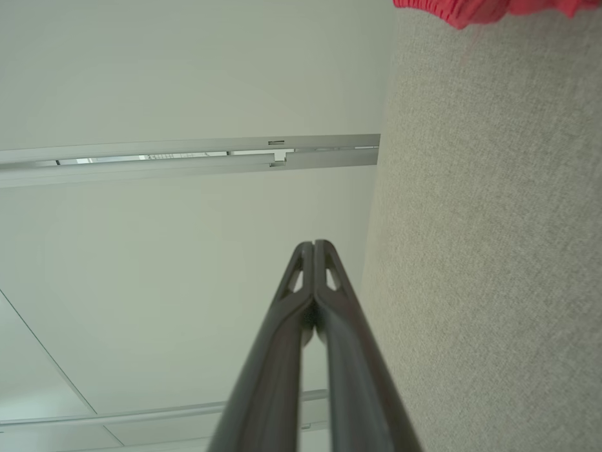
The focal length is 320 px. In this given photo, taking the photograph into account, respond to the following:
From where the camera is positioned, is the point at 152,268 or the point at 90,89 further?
the point at 152,268

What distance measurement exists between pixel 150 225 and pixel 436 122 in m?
0.683

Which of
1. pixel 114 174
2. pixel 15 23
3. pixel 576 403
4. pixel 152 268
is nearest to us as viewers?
pixel 576 403

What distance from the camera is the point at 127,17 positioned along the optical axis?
51.4 centimetres

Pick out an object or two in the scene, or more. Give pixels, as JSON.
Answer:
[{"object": "garment", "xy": [491, 4]}]

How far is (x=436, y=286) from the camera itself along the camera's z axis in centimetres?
25.1

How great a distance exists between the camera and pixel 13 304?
0.852m

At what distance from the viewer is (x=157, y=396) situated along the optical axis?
1.180m

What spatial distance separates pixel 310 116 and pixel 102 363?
1.029 m

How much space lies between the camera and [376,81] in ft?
2.027

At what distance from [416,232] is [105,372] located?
1203mm

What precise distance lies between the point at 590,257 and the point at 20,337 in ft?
4.241

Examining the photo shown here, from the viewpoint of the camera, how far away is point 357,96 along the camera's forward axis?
2.068 feet

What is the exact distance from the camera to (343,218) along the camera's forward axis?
2.570ft

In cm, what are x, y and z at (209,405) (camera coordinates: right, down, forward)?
(-35.8, 70.8, 124.4)

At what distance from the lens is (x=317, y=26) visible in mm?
552

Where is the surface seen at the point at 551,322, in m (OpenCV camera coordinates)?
(0.121, 0.047, 0.149)

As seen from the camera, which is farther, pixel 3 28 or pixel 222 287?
pixel 222 287
